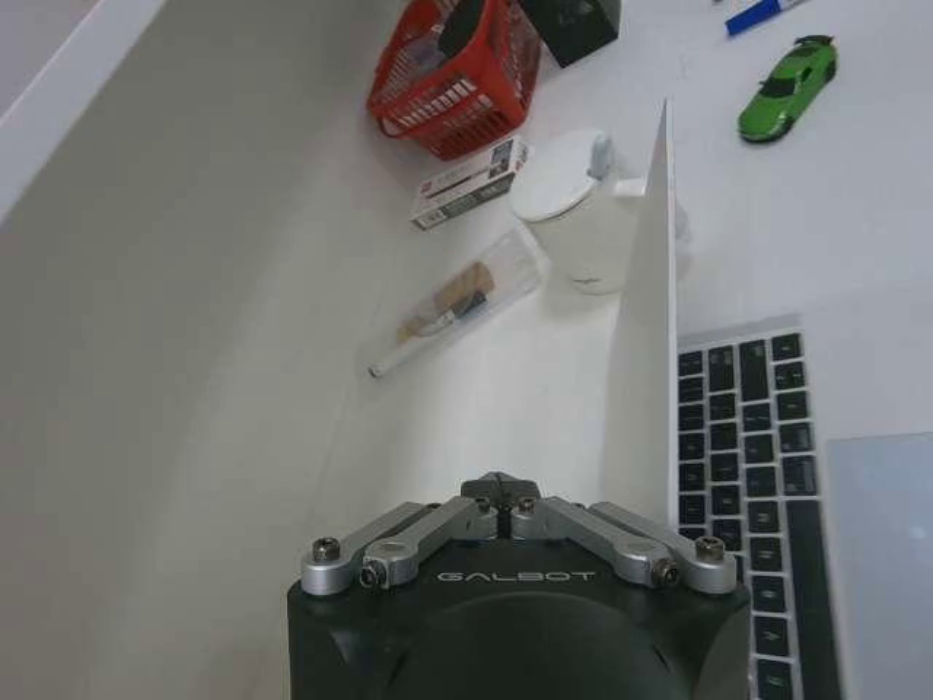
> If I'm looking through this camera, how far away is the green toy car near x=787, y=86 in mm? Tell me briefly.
Close to 407 mm.
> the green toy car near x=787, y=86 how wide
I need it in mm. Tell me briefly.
Just about 39 mm.
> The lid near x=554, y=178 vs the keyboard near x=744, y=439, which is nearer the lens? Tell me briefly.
It's the keyboard.
